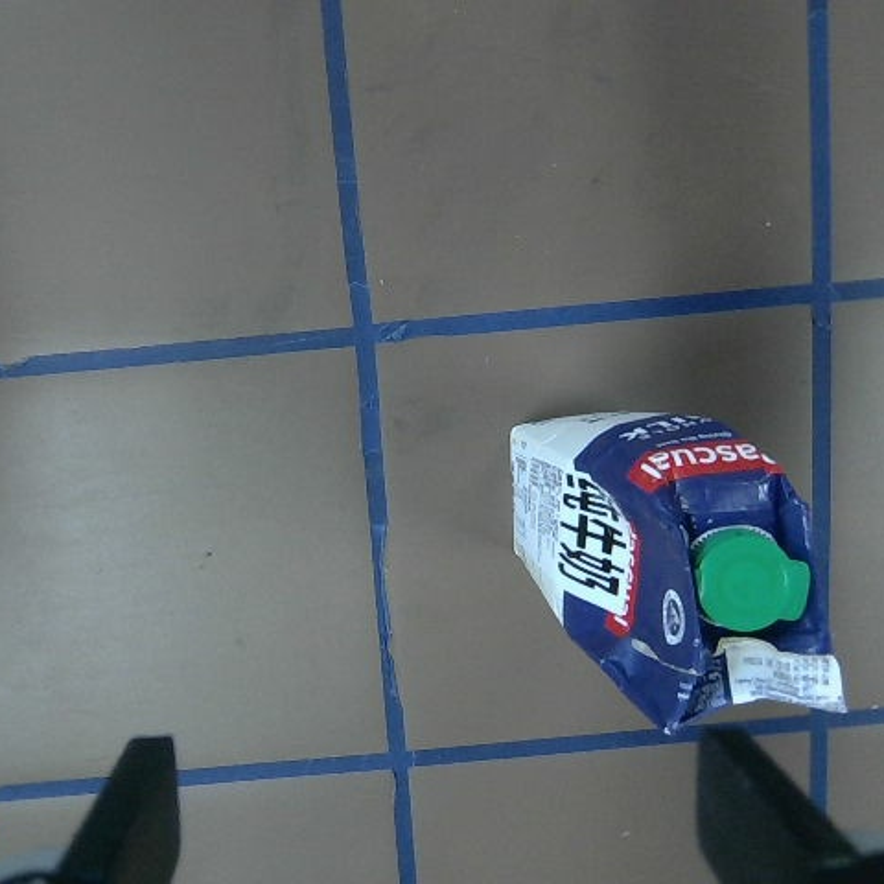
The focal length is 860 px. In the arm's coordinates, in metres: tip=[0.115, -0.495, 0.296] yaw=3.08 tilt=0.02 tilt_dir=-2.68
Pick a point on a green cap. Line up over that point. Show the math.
Green cap: at (752, 584)
Spot straight below the gripper: (384, 493)
Offset right in the picture ≈ 0.109 m
Offset up in the picture ≈ -0.001 m
Picture right, in the arm's axes = (cos(yaw), sin(yaw)) = (cos(3.08), sin(3.08)) = (-0.998, 0.062)
Picture up, in the arm's axes = (-sin(yaw), cos(yaw)) = (-0.062, -0.998)
Move = offset right × picture right + offset up × picture up = 0.109 × (-0.998, 0.062) + (-0.001) × (-0.062, -0.998) = (-0.109, 0.008) m
Target = tip + move = (0.115, -0.495) + (-0.109, 0.008) = (0.006, -0.487) m
Length of the move = √((-0.109)² + 0.008²) = 0.109 m
Lined up before the move (within 0.02 m)? 0.109 ≥ 0.02, so no
